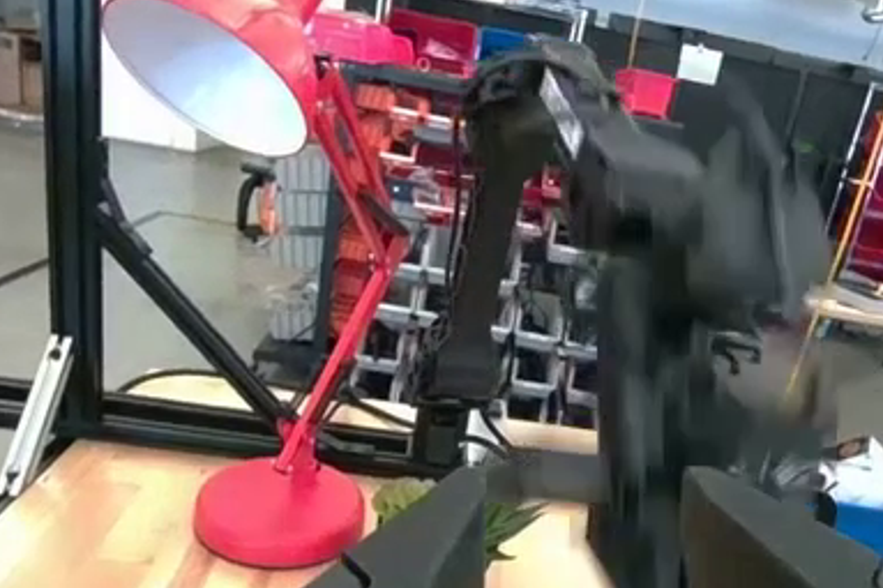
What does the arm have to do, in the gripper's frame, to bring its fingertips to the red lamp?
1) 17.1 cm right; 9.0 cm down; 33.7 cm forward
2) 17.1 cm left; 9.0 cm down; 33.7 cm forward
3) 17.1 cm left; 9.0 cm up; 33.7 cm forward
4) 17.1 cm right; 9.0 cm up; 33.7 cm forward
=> 3) 17.1 cm left; 9.0 cm up; 33.7 cm forward
